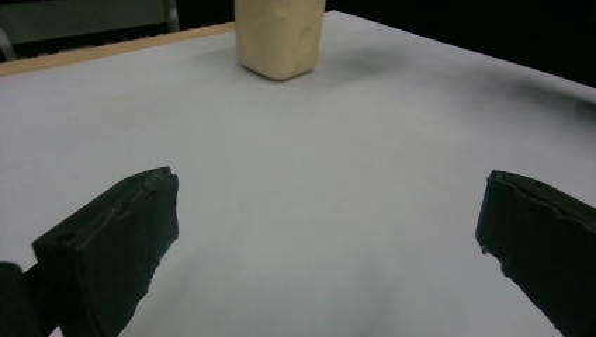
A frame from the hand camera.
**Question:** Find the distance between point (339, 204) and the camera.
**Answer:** 0.219 m.

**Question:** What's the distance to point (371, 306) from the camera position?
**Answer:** 0.163 m.

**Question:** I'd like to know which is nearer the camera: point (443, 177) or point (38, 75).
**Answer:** Point (443, 177).

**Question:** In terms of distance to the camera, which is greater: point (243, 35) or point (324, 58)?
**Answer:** Point (324, 58).

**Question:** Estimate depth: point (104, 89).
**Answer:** 0.312 m.

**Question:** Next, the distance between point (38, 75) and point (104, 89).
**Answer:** 0.077 m.

